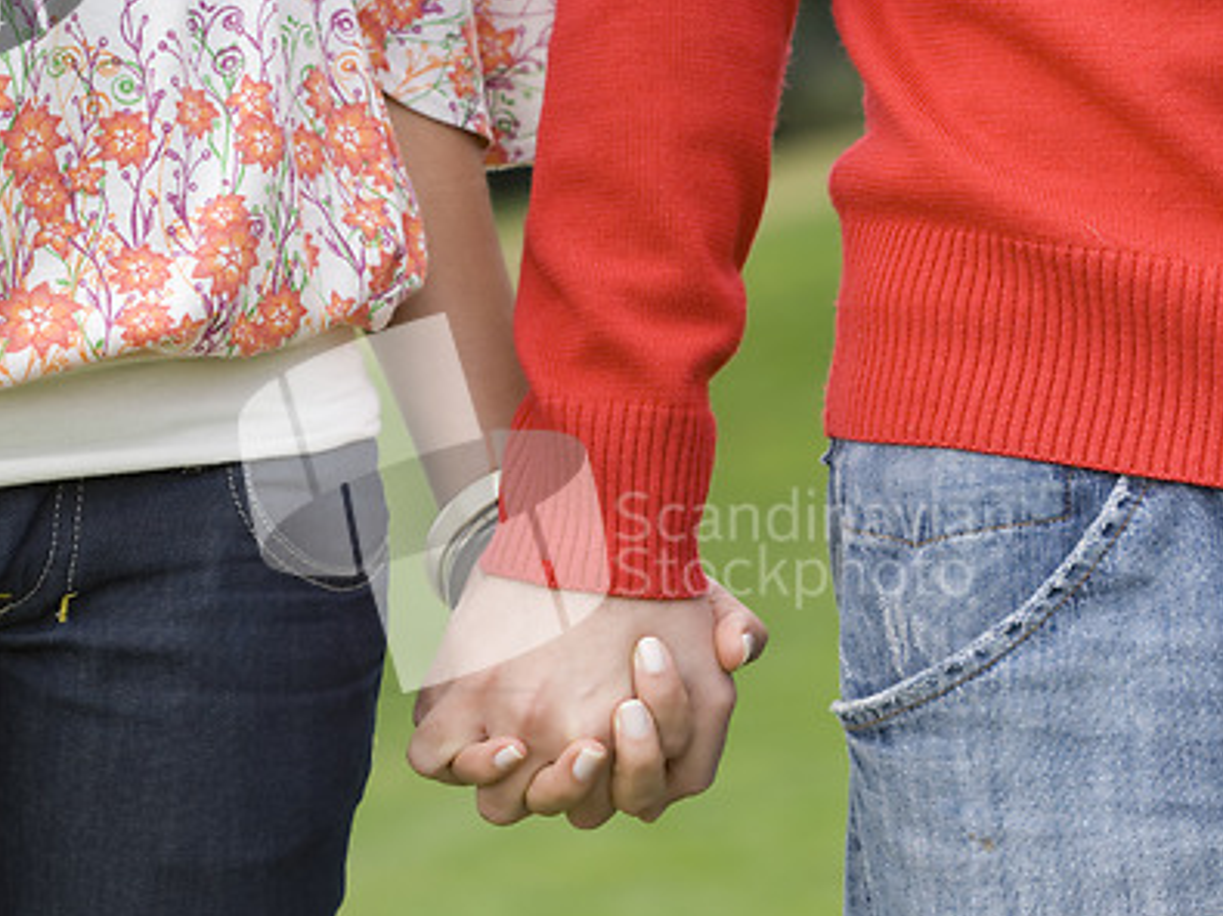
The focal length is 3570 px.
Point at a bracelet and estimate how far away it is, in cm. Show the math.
Position in the image: (462, 536)
Edges: (438, 595), (493, 471)
Span in the image = sqrt((493 - 438)^2 + (595 - 471)^2) = 136 px
Physical span: about 6.0 cm
Distance = focal length * physical span / span in the image = 3570 * 6.0 / 136 = 157.5 cm
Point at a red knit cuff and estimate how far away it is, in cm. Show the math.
Position in the image: (605, 499)
Edges: (500, 518), (707, 478)
Span in the image = sqrt((707 - 500)^2 + (518 - 478)^2) = 211 px
Physical span: about 8.8 cm
Distance = focal length * physical span / span in the image = 3570 * 8.8 / 211 = 148.9 cm
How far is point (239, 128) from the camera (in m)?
1.402
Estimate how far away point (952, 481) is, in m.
1.361
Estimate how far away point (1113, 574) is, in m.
1.329
